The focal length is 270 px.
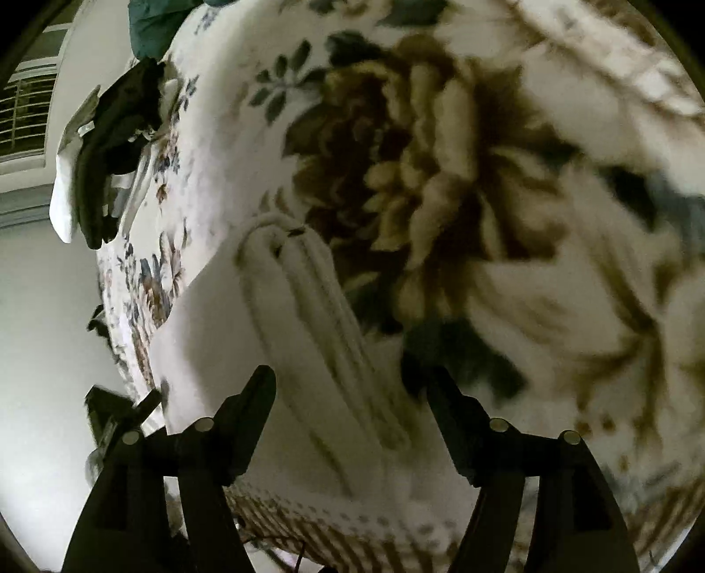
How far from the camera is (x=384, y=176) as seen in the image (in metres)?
0.12

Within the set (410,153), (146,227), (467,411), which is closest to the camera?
(467,411)

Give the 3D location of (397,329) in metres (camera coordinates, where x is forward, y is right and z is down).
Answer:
(0.130, 0.023, 0.016)

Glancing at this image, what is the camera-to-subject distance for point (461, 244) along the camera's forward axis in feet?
0.34

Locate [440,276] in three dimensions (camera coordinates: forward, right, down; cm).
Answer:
(11.3, 3.9, -0.9)

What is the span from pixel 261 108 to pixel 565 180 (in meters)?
0.19

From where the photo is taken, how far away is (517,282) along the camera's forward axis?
9.4 cm

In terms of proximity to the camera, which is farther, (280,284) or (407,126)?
(280,284)

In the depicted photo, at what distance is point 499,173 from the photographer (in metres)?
0.09

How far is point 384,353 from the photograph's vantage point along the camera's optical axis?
136mm

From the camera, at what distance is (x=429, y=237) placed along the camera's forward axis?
0.11 m

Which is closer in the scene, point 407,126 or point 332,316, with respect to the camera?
point 407,126

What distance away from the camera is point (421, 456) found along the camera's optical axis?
0.439 feet

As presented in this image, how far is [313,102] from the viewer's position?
132 millimetres

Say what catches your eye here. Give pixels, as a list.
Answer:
- window (26,110)

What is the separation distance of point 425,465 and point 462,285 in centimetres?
10.7

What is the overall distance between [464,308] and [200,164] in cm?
24.6

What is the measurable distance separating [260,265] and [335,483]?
16.5 centimetres
